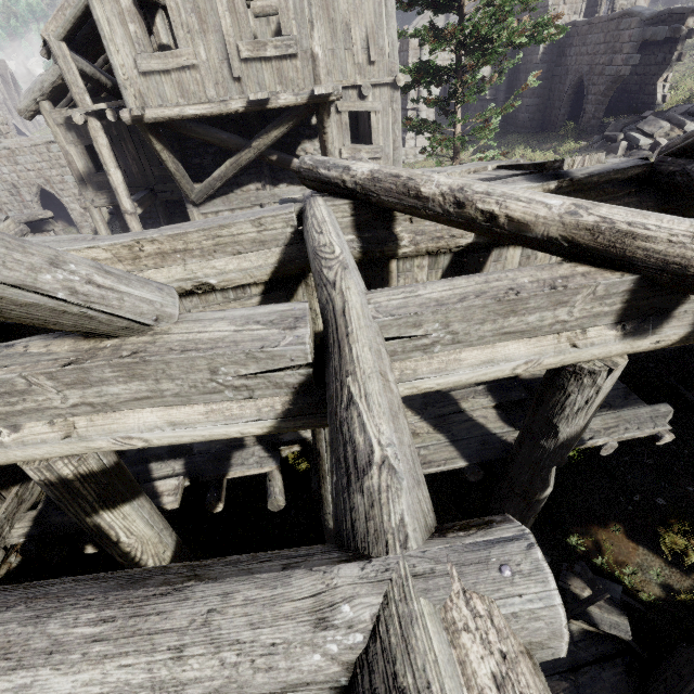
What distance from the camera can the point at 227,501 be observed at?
7.11 meters

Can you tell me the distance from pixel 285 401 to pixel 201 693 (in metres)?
1.54

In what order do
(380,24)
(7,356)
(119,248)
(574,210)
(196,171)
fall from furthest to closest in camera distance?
(196,171)
(380,24)
(119,248)
(574,210)
(7,356)

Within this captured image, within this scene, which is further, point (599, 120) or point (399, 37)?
point (599, 120)

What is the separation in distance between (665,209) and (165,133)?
40.3 feet

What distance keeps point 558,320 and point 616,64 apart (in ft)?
74.3

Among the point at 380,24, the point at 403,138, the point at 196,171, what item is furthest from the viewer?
the point at 403,138

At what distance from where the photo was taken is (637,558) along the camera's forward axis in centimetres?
487

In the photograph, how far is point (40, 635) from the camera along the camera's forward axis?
1.02 m

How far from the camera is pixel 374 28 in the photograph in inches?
381

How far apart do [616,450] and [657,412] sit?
1194 mm

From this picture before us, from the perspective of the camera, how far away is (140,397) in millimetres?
2297

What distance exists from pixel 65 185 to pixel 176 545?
26.9 meters

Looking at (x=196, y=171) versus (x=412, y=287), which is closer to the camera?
(x=412, y=287)

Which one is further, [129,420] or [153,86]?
[153,86]

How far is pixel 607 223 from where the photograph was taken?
8.13 ft

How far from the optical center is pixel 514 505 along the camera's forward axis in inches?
179

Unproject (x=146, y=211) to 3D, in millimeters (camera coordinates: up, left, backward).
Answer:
(6328, 9378, -16266)

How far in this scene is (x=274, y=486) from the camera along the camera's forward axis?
481cm

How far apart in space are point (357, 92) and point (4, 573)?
13195 millimetres

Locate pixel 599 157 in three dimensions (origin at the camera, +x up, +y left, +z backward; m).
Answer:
(2.24, -2.99, -4.11)

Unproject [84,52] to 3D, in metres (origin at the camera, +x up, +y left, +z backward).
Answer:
(9.43, 8.42, -11.12)

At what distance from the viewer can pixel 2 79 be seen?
50.3 m
